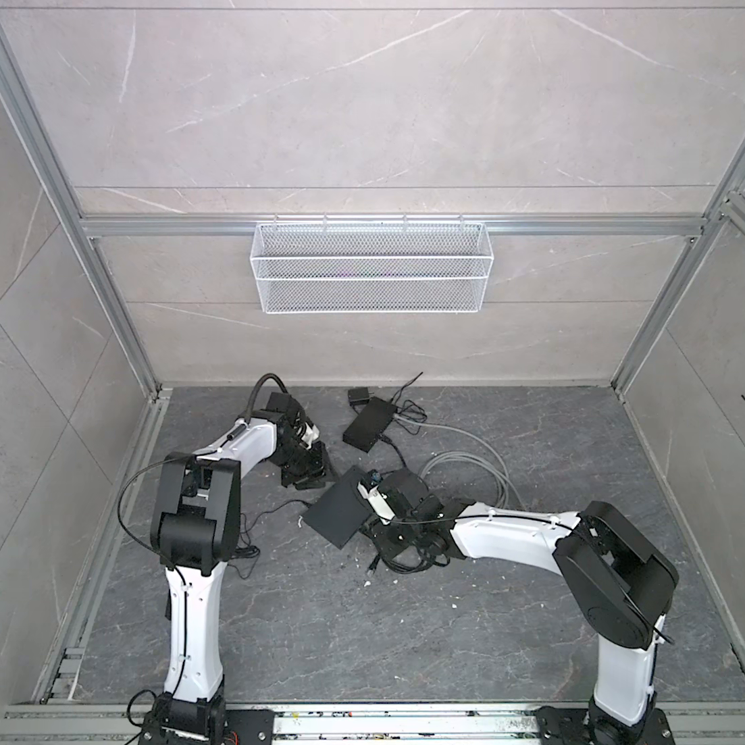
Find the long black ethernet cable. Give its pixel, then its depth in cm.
(381, 435), 112.3 cm
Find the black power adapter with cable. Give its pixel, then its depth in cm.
(358, 396), 120.0 cm
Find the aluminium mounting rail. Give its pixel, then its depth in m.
(27, 737), 0.757 m
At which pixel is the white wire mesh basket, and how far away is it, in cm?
(291, 276), 95.9 cm
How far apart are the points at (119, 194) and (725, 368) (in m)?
1.187
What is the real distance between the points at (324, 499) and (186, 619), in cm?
43.9
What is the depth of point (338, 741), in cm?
75.6
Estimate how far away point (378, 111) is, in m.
0.804
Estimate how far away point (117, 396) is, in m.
1.144
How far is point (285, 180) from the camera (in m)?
0.890
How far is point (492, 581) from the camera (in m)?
0.911
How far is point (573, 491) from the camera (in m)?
1.046
